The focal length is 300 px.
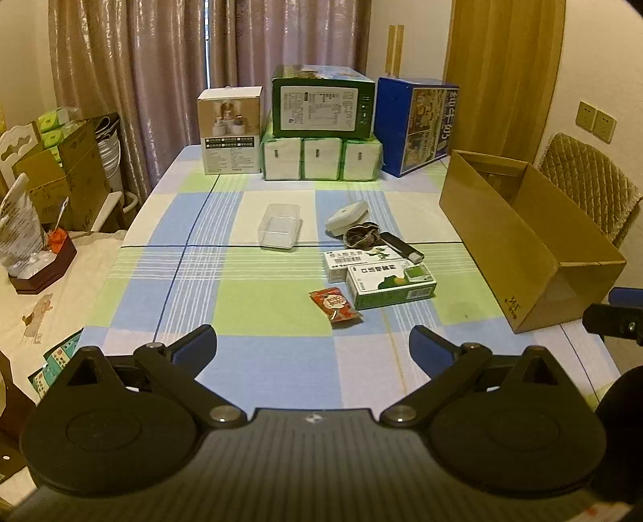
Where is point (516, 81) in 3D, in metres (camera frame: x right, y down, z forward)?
(0.672, -0.579, 0.703)

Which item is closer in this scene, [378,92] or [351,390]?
[351,390]

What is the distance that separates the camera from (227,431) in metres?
0.053

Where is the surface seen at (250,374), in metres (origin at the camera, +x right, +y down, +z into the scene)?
(-0.070, 0.129, 0.303)

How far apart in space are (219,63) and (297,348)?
1.461 metres

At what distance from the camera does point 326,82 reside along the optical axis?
506 millimetres

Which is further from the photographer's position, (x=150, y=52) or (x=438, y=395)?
(x=150, y=52)

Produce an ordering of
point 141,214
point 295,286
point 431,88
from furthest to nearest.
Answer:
point 431,88 > point 141,214 > point 295,286

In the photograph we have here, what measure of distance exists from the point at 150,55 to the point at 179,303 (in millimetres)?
1479

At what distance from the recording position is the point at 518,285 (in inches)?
13.48

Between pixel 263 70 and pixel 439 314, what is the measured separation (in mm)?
1464

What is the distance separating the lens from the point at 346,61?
1.329 m

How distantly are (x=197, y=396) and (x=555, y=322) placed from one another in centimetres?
48.9

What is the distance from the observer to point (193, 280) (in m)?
0.408

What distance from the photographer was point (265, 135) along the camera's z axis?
59.1cm

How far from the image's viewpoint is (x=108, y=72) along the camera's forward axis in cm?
108.9

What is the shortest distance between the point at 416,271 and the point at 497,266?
0.450 feet

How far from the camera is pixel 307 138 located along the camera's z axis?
580 millimetres

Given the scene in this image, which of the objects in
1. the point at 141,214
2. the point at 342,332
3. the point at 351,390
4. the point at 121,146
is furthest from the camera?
the point at 121,146

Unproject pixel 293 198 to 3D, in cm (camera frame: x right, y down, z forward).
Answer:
(-4.2, -11.1, 58.0)

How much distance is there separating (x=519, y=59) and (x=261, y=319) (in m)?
1.069

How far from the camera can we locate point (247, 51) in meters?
1.229

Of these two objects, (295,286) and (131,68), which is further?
(131,68)
